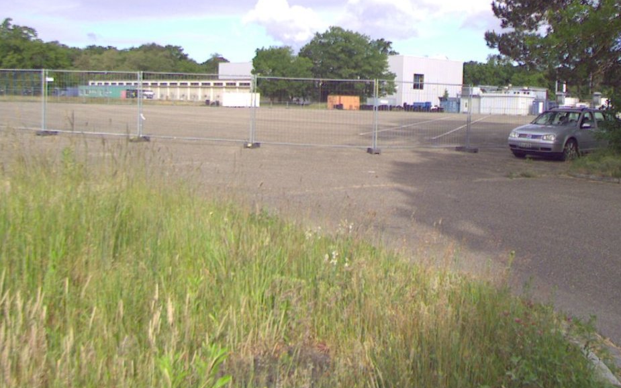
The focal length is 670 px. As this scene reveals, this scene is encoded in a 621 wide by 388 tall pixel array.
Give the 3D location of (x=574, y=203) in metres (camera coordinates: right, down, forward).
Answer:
(3.96, 0.13, 9.86)

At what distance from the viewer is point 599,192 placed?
1128 centimetres

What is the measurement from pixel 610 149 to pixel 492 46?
7.44 m

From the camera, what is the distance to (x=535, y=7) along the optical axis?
2136 cm

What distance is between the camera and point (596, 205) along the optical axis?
9626mm

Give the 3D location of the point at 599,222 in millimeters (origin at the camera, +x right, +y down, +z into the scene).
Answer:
(3642, 350, 8299)

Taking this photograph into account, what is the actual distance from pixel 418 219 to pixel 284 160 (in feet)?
23.7

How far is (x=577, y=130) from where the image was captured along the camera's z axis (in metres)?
17.7

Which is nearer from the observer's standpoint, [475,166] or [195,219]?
[195,219]

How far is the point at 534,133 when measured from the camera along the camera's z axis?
17.7 m

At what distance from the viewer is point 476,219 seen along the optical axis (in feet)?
27.7

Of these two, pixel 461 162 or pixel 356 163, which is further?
pixel 461 162

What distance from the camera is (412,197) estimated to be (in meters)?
10.1

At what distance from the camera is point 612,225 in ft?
26.8

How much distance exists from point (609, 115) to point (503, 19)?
348 inches

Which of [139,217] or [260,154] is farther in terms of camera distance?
[260,154]

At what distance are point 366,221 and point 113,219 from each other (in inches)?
148

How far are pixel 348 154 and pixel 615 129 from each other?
21.7 ft

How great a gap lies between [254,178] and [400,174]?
3132 millimetres

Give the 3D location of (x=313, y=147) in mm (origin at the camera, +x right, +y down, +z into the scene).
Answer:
(95, -1320, 19383)

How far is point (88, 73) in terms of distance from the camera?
66.2 feet

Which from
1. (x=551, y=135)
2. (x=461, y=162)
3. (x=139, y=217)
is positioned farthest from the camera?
(x=551, y=135)

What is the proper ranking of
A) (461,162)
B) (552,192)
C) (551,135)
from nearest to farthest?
(552,192), (461,162), (551,135)
